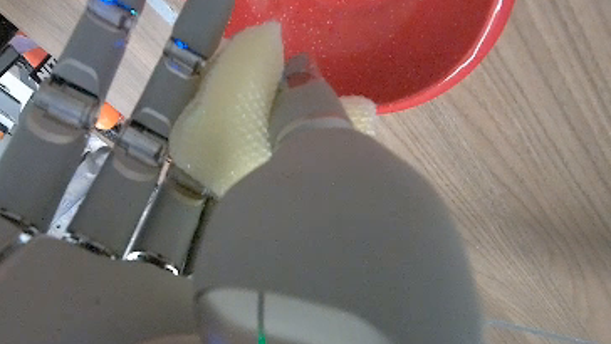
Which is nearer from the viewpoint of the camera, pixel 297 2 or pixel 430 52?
pixel 430 52

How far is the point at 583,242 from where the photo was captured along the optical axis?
375 millimetres

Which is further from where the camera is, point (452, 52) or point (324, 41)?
point (324, 41)

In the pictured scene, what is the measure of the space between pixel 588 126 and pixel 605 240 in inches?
5.28

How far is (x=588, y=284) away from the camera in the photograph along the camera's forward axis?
0.426 metres

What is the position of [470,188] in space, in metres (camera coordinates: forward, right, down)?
(0.365, 0.135, 0.014)

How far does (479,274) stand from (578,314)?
9.6 centimetres

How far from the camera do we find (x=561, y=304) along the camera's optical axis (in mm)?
482

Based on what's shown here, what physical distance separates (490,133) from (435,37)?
120 mm

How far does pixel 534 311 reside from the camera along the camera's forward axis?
0.522m

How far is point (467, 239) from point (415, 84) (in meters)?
0.271

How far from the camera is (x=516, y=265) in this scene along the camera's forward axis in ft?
1.479

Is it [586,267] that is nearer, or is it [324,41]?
[324,41]

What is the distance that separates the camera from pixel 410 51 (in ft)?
0.734

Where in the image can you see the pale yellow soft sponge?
(230, 101)

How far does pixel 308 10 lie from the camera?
0.247m

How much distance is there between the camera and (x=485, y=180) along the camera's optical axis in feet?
1.152

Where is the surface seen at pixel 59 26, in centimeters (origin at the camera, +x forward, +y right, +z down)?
(37.5, -28.1, -15.7)
